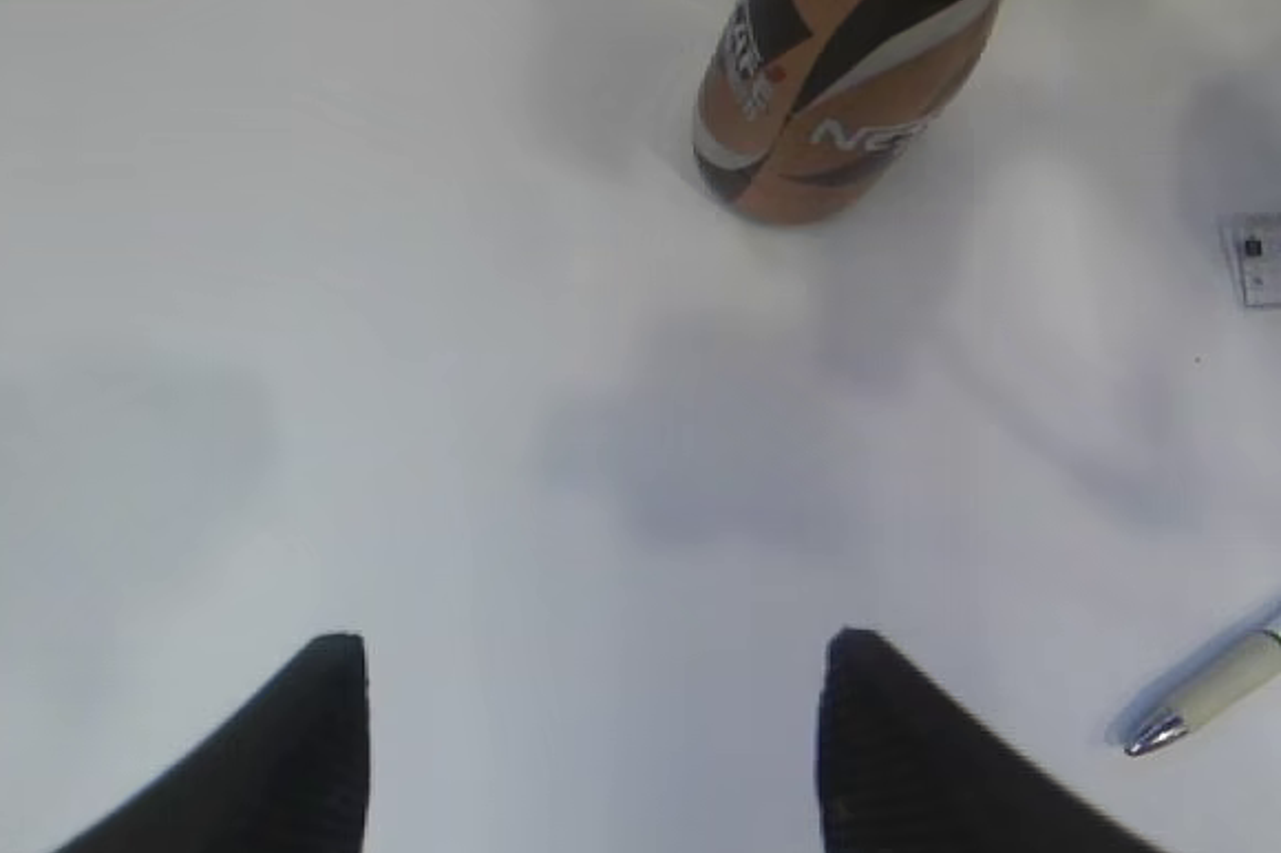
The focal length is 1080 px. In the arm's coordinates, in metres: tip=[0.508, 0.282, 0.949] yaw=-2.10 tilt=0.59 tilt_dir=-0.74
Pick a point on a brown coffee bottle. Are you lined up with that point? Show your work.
Brown coffee bottle: at (862, 27)
Where the gripper would land: (496, 675)
Offset right in the image ≈ 0.069 m
Offset up in the image ≈ 0.138 m
Image right, in the arm's axes = (cos(yaw), sin(yaw)) = (cos(-2.10), sin(-2.10)) = (-0.505, -0.863)
Image up, in the arm's axes = (-sin(yaw), cos(yaw)) = (0.863, -0.505)
Move = offset right × image right + offset up × image up = 0.069 × (-0.505, -0.863) + 0.138 × (0.863, -0.505) = (0.084, -0.129) m
New position = tip + move = (0.508, 0.282) + (0.084, -0.129) = (0.592, 0.153) m
Distance to move = √(0.084² + (-0.129)²) = 0.154 m
Lined up (within 0.02 m)? 0.154 ≥ 0.02, so no
